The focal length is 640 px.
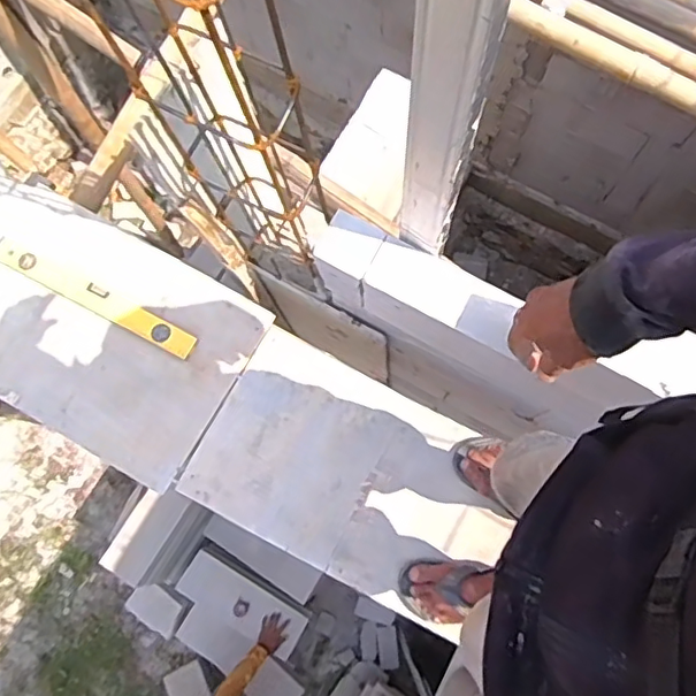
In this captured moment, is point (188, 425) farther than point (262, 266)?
No

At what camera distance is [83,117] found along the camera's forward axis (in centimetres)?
260.3

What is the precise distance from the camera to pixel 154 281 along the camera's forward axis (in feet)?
4.541

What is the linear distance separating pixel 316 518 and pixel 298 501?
0.049m

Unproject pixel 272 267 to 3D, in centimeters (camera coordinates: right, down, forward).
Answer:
(-17.0, -18.1, 145.0)

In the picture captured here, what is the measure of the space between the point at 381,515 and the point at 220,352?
0.460 m

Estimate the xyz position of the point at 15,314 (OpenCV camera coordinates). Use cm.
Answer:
(-69.2, -7.2, 139.1)

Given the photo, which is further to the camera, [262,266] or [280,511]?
[262,266]

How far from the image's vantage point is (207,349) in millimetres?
1353

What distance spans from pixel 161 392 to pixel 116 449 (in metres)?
0.134

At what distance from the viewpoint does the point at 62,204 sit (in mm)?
1429

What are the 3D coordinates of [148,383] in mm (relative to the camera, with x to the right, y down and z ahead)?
(-408, 72, 1363)

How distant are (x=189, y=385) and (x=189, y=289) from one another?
0.674 ft

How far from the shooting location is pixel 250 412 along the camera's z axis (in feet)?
4.320

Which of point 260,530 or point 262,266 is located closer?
point 260,530

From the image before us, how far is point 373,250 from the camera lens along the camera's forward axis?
1121 millimetres

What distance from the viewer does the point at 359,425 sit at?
1304 mm

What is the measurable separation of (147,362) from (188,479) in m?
0.259

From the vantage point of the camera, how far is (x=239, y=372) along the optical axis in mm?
1338

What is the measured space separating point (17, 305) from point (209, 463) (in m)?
0.530

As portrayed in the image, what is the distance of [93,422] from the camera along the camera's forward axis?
1310 mm
